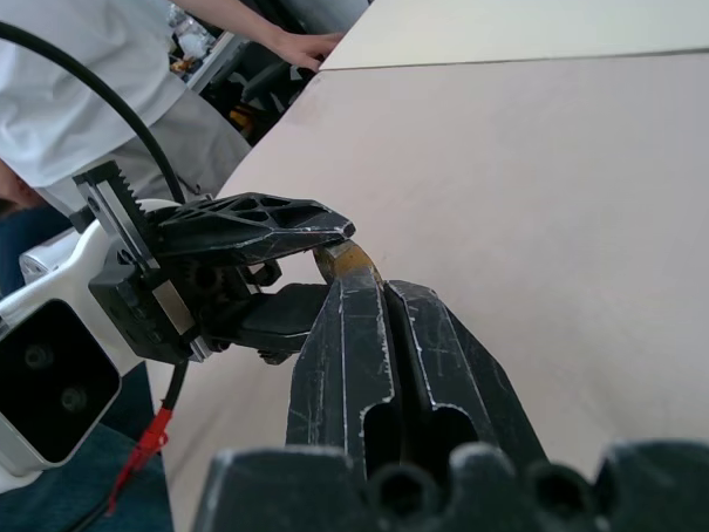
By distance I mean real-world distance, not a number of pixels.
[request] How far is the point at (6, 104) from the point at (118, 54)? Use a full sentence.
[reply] As the crow flies, the point at (6, 104) to the point at (118, 54) is 20.5 centimetres.
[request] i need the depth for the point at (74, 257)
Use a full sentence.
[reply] The point at (74, 257) appears at a camera distance of 16.0 centimetres.
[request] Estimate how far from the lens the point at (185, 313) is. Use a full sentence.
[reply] The point at (185, 313) sits 16.2 centimetres from the camera.
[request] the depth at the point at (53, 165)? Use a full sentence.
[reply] The distance from the camera to the point at (53, 165) is 82.2 centimetres.
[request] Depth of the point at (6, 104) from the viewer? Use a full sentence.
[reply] The camera sees the point at (6, 104) at a depth of 76.6 centimetres.
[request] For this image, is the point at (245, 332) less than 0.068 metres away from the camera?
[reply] no
